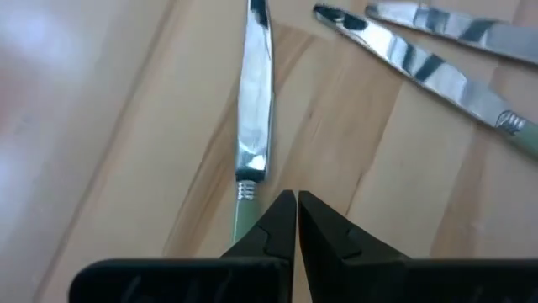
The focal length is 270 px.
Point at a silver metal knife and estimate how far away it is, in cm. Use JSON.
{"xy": [255, 98], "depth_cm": 15.0}
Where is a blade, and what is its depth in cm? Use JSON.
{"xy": [417, 63], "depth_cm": 14.6}
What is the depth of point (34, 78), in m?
0.161
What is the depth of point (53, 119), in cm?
15.8
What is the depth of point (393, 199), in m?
0.144
